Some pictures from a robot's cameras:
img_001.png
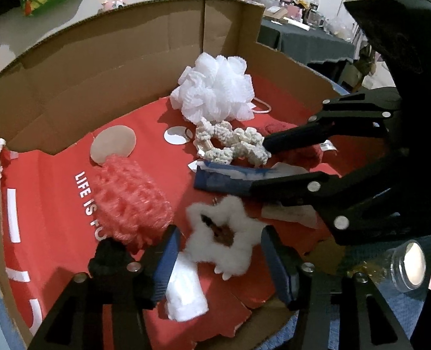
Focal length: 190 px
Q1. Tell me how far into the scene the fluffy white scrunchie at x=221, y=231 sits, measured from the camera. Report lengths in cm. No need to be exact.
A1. 14 cm

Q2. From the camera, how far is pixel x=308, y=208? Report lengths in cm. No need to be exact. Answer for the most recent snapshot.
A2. 16 cm

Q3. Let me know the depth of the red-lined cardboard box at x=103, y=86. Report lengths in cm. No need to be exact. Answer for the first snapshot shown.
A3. 17 cm

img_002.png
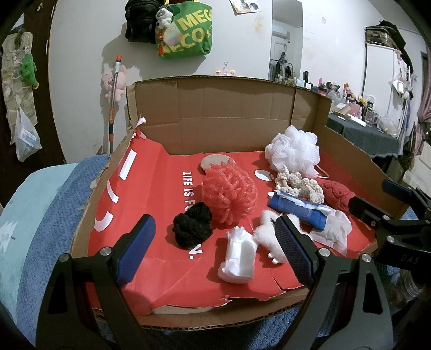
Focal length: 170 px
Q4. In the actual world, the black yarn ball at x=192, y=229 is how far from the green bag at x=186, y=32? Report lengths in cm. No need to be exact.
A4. 98 cm

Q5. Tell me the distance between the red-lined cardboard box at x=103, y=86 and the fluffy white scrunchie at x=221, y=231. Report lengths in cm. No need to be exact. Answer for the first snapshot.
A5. 20 cm

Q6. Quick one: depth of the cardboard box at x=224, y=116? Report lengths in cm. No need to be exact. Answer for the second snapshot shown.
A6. 27 cm

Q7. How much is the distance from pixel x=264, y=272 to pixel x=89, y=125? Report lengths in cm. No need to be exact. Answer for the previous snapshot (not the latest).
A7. 25 cm

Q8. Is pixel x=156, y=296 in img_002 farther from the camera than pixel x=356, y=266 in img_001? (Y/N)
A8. N

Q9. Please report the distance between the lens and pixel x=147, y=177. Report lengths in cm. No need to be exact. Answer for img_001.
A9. 11 cm

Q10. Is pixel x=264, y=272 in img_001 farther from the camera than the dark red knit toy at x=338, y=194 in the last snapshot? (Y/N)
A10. N

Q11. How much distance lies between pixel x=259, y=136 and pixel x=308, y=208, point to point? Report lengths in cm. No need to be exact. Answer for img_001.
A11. 8 cm

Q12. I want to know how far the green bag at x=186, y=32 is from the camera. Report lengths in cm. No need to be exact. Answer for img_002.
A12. 67 cm

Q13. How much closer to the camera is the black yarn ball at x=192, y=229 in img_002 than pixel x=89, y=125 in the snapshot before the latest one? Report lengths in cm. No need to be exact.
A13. 6 cm

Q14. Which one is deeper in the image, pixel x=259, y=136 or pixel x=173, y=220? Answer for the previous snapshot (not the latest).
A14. pixel x=259, y=136

